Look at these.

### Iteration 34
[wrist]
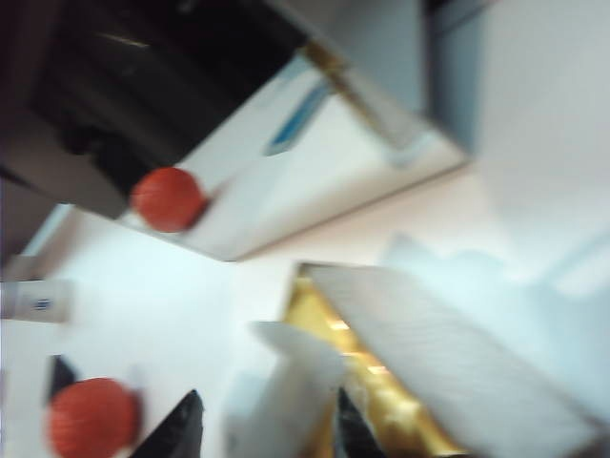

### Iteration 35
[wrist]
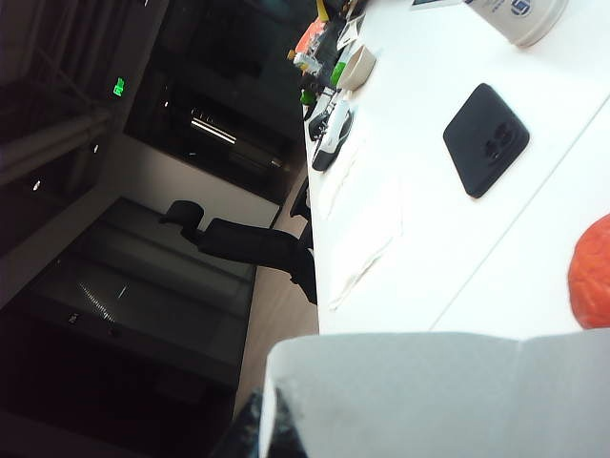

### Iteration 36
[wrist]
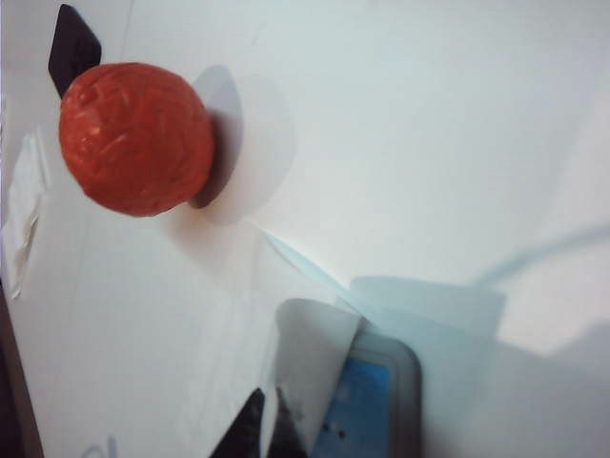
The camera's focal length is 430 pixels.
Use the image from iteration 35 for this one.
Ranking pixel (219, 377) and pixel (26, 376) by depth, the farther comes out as pixel (219, 377).
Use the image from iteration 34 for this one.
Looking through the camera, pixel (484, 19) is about 0.184 m away.
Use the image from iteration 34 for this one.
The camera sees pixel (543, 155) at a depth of 0.156 m.
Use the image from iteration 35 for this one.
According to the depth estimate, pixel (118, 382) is 3.399 m from the camera.
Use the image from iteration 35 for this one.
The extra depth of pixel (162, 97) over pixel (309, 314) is 2.307 m.
